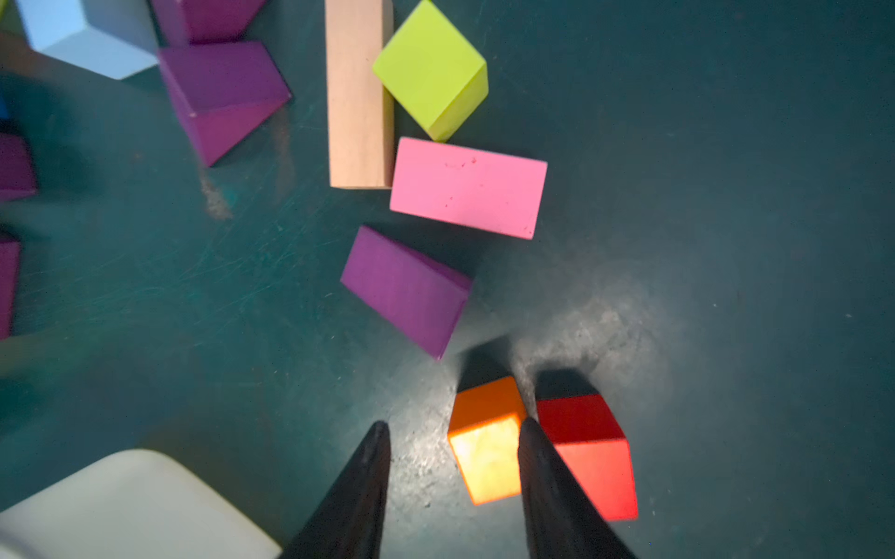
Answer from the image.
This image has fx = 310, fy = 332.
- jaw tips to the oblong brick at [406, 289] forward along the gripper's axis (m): 0.051
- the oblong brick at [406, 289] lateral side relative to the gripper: left
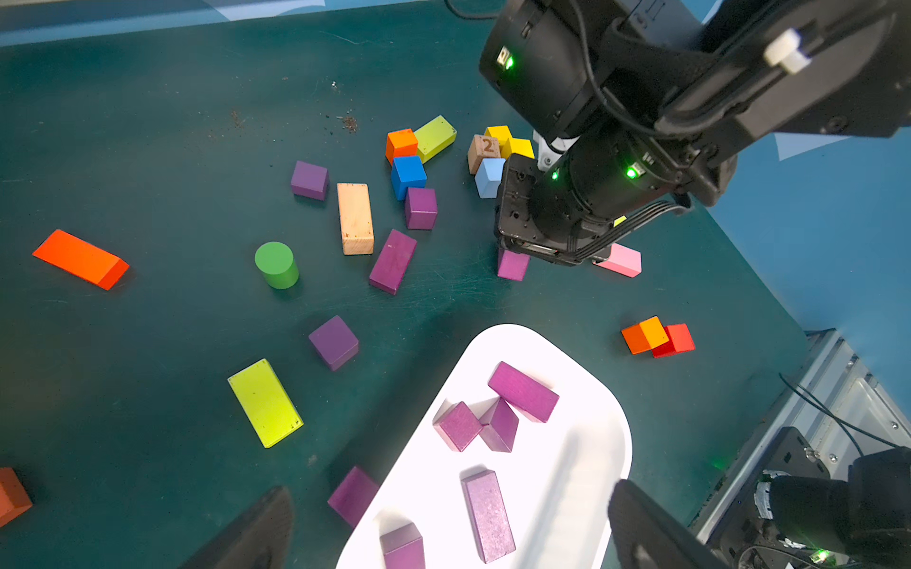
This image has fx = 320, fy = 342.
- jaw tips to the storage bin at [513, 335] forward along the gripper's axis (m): 0.173
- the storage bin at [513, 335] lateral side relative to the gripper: right
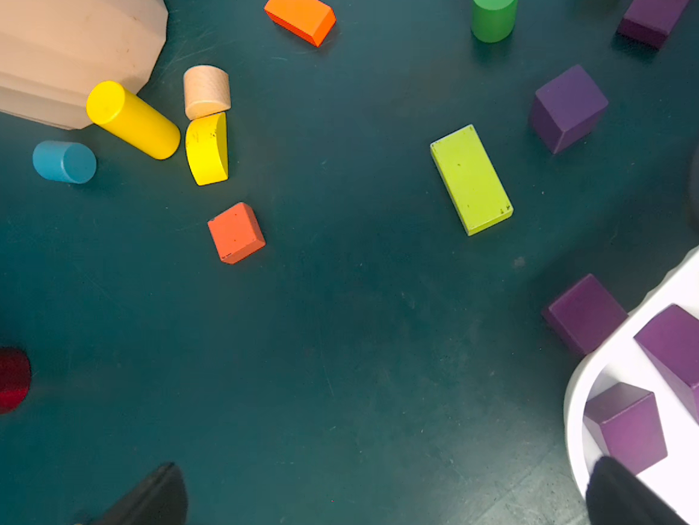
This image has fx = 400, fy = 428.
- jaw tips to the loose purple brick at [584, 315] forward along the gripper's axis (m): 0.111
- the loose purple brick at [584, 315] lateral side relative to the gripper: right
